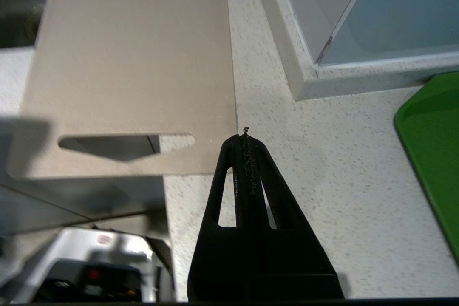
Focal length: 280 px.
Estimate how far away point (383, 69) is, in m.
0.313
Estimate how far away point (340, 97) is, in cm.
34.4
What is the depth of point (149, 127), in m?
0.314
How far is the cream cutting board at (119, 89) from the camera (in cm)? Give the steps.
Real size: about 24.9 cm
Opposite edges: (25, 89), (233, 89)
Size in the image = 233 - 25 = 208 px
Depth = focal length * real size / size in the image = 280 * 24.9 / 208 = 33.5 cm
